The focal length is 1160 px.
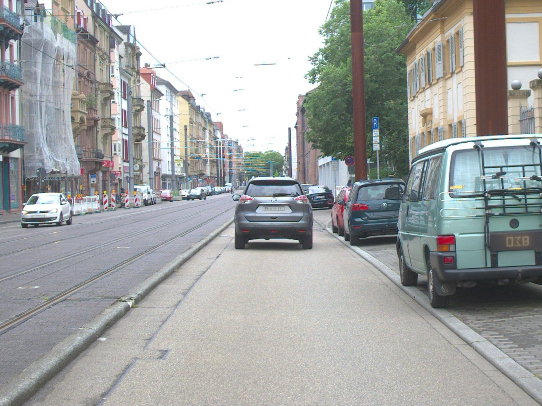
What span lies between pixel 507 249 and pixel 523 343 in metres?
2.09

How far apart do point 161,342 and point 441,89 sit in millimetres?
37205

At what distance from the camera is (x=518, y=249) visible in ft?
42.6

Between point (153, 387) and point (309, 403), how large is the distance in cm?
129

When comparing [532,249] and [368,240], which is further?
[368,240]

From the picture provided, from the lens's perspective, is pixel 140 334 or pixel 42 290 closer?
pixel 140 334

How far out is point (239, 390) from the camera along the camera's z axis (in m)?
8.66

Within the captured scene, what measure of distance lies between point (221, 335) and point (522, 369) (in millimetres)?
3383

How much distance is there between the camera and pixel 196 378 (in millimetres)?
9272

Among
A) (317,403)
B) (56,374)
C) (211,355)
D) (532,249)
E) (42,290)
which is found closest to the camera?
(317,403)

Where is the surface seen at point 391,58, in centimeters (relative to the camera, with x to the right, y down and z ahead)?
(619, -742, 5978)

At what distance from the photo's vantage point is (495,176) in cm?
1305

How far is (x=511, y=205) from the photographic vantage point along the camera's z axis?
1296 centimetres

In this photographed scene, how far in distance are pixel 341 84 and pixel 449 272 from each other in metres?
48.8

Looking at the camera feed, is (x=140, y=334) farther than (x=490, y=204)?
No

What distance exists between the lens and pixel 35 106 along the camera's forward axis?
252 feet

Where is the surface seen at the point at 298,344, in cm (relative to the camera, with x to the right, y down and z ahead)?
(26, 134, 1106)

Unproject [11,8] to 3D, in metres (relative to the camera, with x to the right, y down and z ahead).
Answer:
(-16.13, -12.04, 72.35)

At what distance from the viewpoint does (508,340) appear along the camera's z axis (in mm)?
11378

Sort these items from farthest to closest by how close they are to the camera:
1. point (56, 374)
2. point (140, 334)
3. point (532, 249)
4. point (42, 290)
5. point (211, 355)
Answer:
point (42, 290) > point (532, 249) > point (140, 334) > point (211, 355) > point (56, 374)

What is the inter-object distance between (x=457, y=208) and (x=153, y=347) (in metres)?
4.01

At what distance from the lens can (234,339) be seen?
11.4 m

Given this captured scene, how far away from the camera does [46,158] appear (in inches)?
3024
